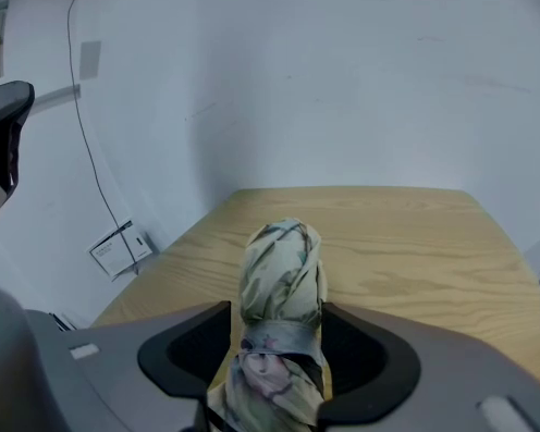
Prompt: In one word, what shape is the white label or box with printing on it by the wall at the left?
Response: Rectangular

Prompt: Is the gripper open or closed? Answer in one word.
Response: Closed

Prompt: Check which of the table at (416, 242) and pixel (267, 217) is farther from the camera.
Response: pixel (267, 217)

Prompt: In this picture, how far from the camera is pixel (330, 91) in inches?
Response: 10.5

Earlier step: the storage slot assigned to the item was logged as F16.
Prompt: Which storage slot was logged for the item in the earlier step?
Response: The item was assigned to storage slot F16.

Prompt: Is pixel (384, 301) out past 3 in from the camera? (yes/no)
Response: Yes.

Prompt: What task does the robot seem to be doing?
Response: The gripper seems to be picking up or moving a bundled patterned fabric item.

